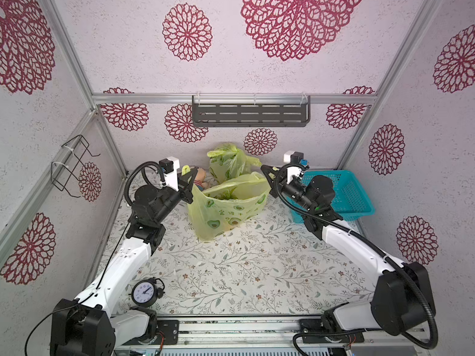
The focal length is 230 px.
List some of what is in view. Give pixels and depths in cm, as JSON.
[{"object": "avocado print green plastic bag", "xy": [228, 162], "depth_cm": 96.8}]
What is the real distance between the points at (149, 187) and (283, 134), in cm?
77.9
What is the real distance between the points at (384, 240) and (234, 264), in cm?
61.6
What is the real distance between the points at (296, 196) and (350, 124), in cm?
65.8
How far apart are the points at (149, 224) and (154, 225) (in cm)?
1.4
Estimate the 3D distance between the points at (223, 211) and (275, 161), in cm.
53.8
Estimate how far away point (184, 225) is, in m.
1.029
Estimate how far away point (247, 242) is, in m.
0.972
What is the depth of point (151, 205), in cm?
55.5
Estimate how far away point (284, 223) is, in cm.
103.5
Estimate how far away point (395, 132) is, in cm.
88.4
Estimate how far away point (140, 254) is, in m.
0.527
